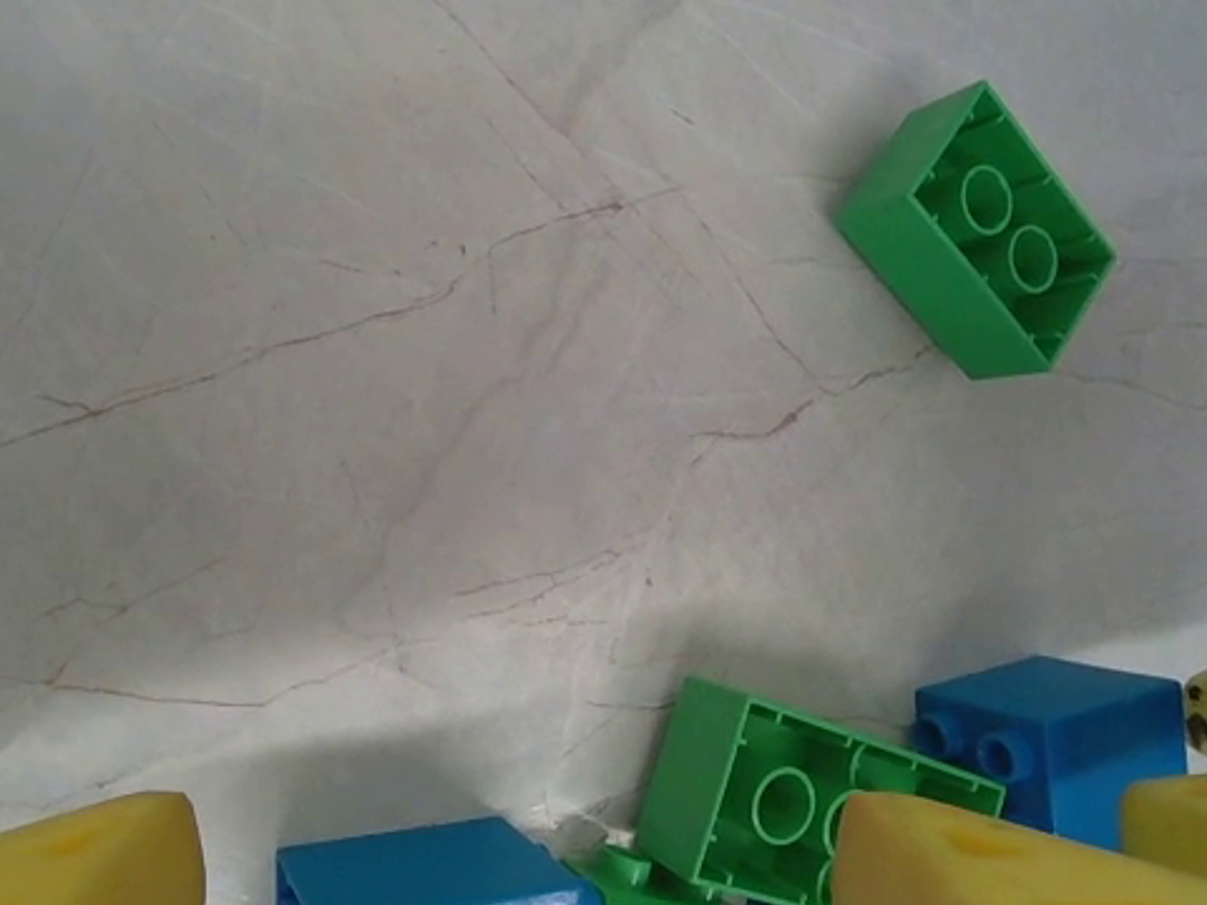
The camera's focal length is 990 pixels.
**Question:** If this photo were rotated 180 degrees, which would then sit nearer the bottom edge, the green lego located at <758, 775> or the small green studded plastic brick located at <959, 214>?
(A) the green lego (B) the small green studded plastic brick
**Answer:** B

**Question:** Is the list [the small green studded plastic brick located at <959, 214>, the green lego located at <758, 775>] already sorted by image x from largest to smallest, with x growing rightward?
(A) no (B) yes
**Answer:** B

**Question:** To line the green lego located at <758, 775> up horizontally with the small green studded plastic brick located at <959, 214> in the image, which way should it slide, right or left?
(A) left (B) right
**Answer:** B

